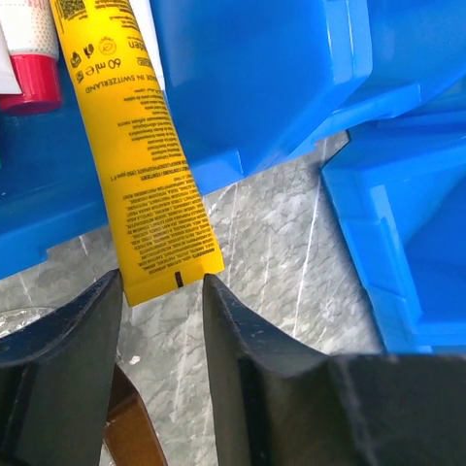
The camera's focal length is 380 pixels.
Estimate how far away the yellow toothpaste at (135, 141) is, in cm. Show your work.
True span ≈ 3.4 cm
Edge pixels: (92, 153), (176, 131)
Apparent span = √((176 − 92)² + (153 − 131)²) = 87 px
Depth = focal length × true span / apparent span = 380 × 3.4 / 87 = 14.9 cm
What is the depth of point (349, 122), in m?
0.217
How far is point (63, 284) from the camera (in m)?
0.207
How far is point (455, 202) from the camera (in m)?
0.372
